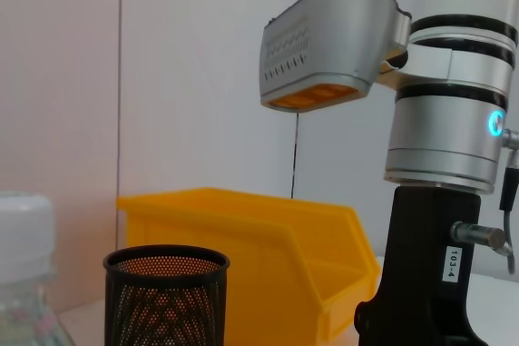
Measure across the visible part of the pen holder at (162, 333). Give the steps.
Physical span ≈ 7.7 cm
Edge pixels: (104, 332), (224, 332)
Span in the image = 224 - 104 = 120 px
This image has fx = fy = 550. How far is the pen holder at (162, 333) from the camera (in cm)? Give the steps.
Depth = focal length × physical span / span in the image = 550 × 7.7 / 120 = 35.3 cm
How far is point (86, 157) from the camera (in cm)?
55.1
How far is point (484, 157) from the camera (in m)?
0.264
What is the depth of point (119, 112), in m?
0.579
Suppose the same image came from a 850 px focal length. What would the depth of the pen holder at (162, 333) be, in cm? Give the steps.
Depth = focal length × physical span / span in the image = 850 × 7.7 / 120 = 54.5 cm
